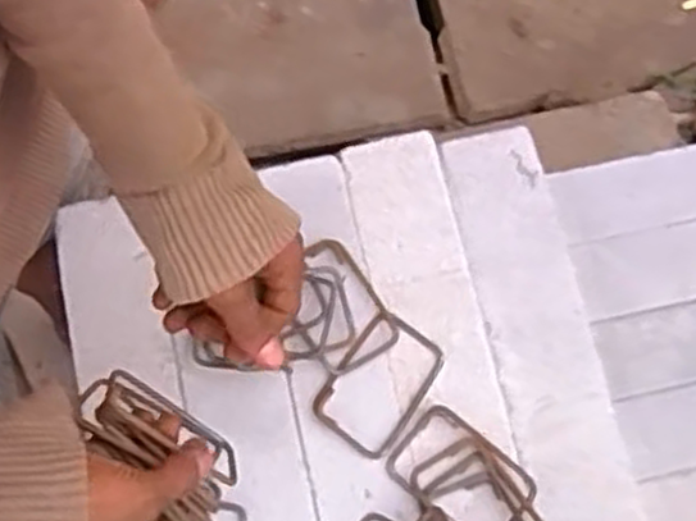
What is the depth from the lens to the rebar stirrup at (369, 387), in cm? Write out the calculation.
Opposite edges: (425, 336), (338, 441)
Real span parallel to the image plane ≈ 9.9 cm
Span in the image = √((425 - 338)² + (441 - 336)²) = 136 px
Focal length ≈ 990 px
Distance = focal length × real span / span in the image = 990 × 9.9 / 136 = 72.1 cm
